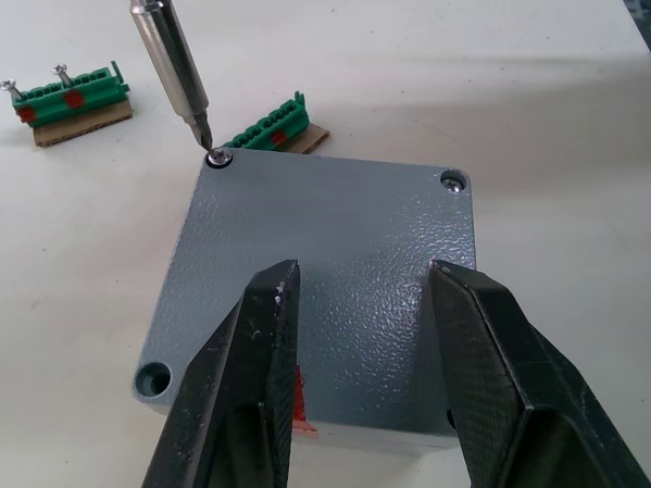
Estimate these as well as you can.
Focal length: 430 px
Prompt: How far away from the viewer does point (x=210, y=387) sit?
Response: 0.062 meters.

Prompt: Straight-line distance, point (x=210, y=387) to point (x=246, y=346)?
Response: 0.008 meters.

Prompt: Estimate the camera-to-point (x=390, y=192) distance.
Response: 0.116 meters.

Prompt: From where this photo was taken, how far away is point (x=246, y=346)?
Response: 0.066 meters.

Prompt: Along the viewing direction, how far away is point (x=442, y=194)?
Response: 0.116 meters.

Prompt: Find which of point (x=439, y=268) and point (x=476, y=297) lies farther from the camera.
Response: Point (x=439, y=268).

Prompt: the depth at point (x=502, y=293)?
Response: 0.076 meters.

